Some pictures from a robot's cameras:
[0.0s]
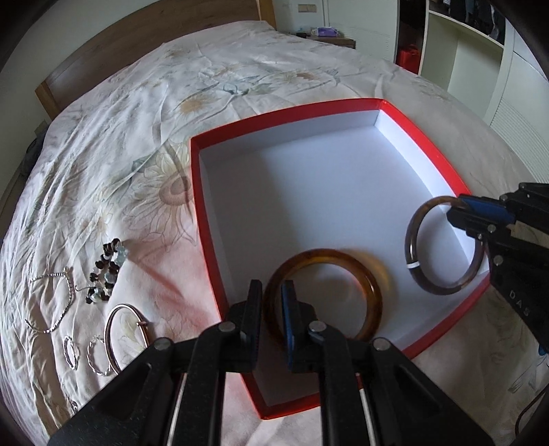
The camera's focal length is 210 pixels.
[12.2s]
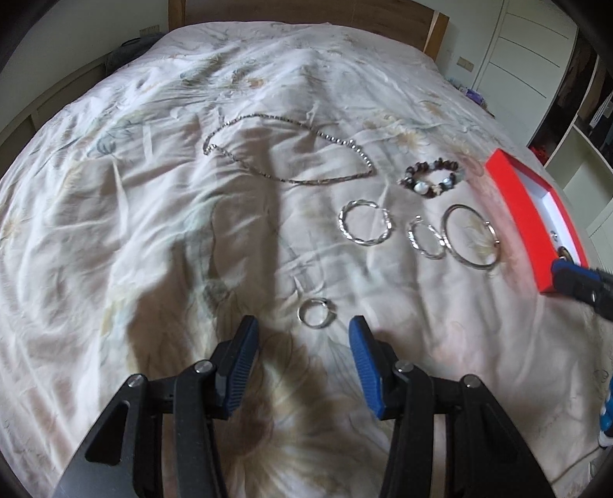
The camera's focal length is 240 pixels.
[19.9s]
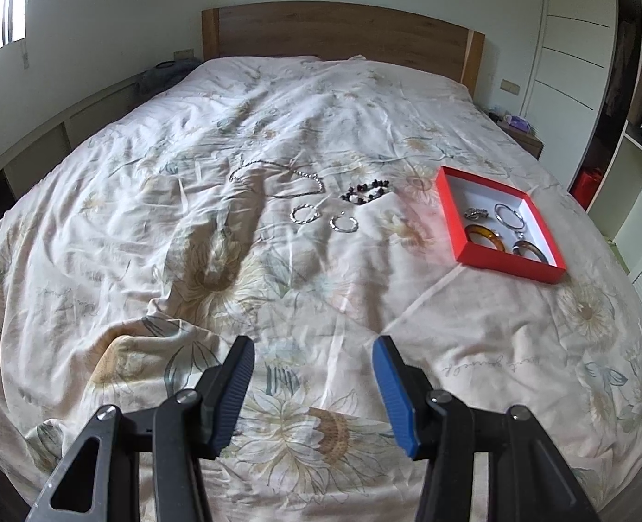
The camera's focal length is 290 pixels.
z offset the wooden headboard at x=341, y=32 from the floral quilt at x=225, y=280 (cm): 104.5
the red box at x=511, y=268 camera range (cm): 34.2
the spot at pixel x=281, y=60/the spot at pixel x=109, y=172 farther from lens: spot at pixel x=281, y=60
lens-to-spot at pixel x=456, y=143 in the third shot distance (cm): 67.8
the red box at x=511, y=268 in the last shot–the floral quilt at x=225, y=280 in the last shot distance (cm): 38.3
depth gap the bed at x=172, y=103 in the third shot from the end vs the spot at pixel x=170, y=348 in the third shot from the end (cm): 25.7
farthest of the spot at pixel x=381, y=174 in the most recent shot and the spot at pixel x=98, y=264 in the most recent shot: spot at pixel x=381, y=174 in the most recent shot
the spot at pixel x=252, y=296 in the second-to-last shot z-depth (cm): 13.0
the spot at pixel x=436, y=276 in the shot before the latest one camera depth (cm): 16.2
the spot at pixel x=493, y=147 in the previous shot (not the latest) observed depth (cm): 34.6
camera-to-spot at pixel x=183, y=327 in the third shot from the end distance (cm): 13.1
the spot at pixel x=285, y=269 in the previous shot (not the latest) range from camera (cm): 14.9
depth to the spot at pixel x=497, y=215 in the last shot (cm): 44.2
